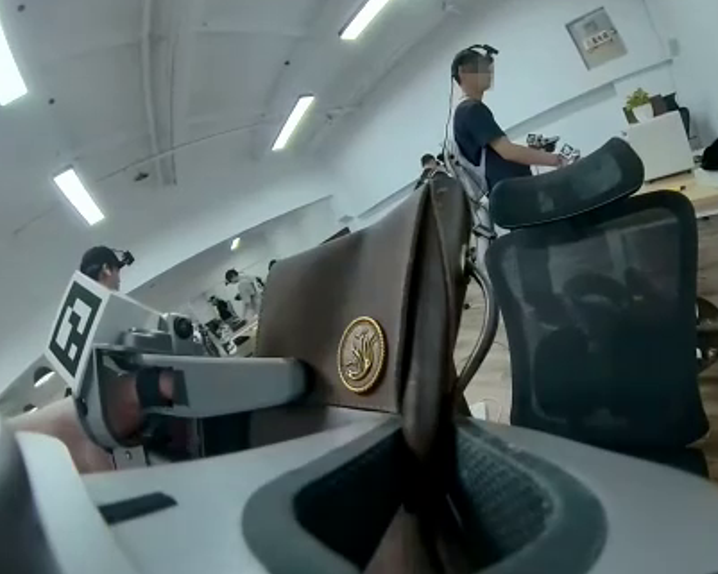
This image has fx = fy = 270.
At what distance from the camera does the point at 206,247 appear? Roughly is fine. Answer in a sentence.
The distance from the camera to the point at 206,247 is 4207 millimetres.
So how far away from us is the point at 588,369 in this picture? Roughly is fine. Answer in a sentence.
The photo places the point at 588,369 at a depth of 441 millimetres.
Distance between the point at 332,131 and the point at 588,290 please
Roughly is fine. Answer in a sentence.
The straight-line distance between the point at 332,131 and the point at 588,290 is 5001 millimetres.
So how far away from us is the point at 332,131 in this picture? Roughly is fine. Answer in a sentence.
The distance between the lens and the point at 332,131 is 4502 millimetres.
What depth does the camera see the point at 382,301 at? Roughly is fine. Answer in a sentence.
The scene depth at the point at 382,301 is 121 millimetres.
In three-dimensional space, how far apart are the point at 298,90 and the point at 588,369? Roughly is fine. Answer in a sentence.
The estimated distance from the point at 588,369 to the point at 298,90 is 4183 millimetres.
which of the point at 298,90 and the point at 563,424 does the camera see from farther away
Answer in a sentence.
In this photo, of the point at 298,90 and the point at 563,424, the more distant one is the point at 298,90.
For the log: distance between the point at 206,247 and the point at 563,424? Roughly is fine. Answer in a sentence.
The straight-line distance between the point at 206,247 and the point at 563,424 is 4815 millimetres.
